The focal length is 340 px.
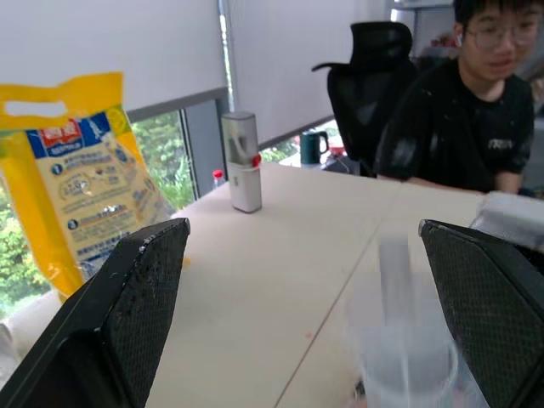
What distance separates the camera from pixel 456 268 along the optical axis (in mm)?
82

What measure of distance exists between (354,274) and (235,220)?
0.811 ft

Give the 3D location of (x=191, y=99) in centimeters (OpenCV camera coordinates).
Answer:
(-23.0, -31.0, 96.1)

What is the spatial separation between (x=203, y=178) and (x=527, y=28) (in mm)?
962

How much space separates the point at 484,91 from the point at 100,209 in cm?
95.6

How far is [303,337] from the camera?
390mm

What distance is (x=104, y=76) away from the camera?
1.363 ft

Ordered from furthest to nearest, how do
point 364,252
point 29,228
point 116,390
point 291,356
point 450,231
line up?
point 364,252 → point 291,356 → point 29,228 → point 450,231 → point 116,390

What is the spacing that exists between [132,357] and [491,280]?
7.4 centimetres

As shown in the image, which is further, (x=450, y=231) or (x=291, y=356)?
(x=291, y=356)

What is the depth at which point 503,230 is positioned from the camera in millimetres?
160

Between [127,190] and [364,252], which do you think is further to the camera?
[364,252]

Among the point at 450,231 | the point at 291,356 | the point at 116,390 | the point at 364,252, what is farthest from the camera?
the point at 364,252

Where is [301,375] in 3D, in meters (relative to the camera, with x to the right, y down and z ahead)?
(0.031, 0.176, 0.349)

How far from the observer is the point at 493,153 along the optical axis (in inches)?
36.52

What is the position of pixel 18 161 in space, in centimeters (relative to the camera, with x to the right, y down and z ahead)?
(-21.7, -3.9, 28.4)

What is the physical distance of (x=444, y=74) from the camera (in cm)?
90.0

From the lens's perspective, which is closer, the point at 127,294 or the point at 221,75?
the point at 127,294

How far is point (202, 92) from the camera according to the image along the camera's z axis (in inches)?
38.68

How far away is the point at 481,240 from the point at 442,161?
959mm

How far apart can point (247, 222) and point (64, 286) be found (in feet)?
1.12

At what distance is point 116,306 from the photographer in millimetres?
60

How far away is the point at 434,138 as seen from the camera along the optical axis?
2.990 ft
